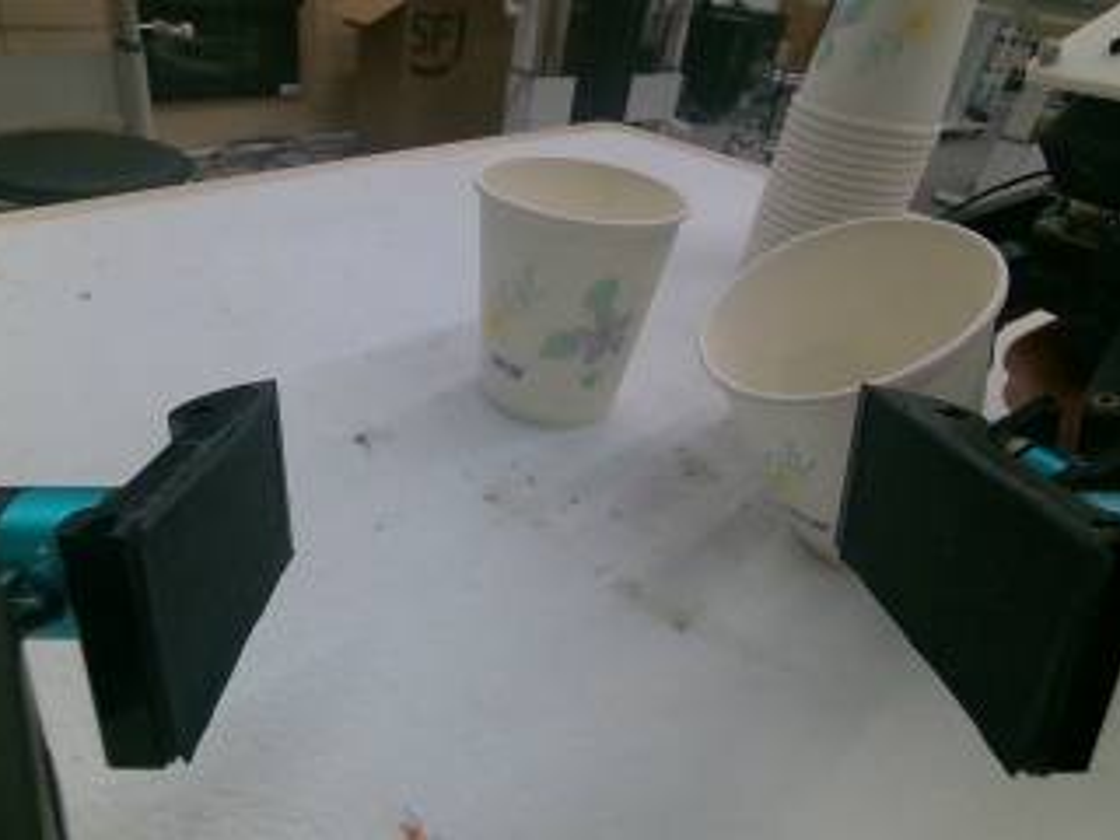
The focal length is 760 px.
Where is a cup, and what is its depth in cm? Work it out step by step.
Position in the image: (561, 358)
Edges: (582, 162), (582, 421)
Size in pixels = 421 - 162 = 259 px
Actual size ~ 9.7 cm
Depth = focal length * actual size / size in pixels = 760 * 9.7 / 259 = 28.5 cm
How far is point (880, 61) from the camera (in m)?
0.343
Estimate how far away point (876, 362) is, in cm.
22.9
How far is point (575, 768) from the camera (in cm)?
16.8
